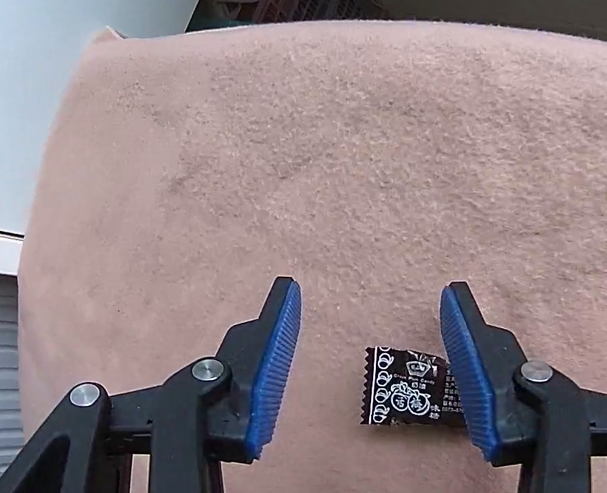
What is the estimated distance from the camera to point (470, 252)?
0.13 m

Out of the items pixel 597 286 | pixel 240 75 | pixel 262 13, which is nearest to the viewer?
pixel 597 286

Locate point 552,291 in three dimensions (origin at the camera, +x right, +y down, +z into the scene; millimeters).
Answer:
(74, 16, 111)

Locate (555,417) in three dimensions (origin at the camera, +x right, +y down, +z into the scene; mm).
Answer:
(43, 32, 60)

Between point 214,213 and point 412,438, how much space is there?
0.13m

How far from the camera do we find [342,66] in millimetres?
162

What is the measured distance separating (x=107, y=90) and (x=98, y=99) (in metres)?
0.01

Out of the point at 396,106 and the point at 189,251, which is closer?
the point at 396,106

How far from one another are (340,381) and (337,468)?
3.8cm

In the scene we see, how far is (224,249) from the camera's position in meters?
0.19

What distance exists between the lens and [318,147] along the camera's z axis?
0.17 meters

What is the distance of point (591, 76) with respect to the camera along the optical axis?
4.11 inches

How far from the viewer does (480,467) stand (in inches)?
4.68

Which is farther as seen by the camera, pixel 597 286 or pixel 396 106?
pixel 396 106

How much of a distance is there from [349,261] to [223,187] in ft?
0.25

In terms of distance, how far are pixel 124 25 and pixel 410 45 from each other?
40.5cm

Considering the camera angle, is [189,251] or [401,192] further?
[189,251]

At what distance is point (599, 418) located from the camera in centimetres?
6.2

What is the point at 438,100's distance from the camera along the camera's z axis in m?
0.14

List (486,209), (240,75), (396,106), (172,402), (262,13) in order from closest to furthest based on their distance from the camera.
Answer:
(172,402) → (486,209) → (396,106) → (240,75) → (262,13)

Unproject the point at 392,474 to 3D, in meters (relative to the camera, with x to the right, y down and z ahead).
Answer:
(0.029, 0.086, 0.137)

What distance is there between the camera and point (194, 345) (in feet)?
0.66

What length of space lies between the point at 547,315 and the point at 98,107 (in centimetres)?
33.0
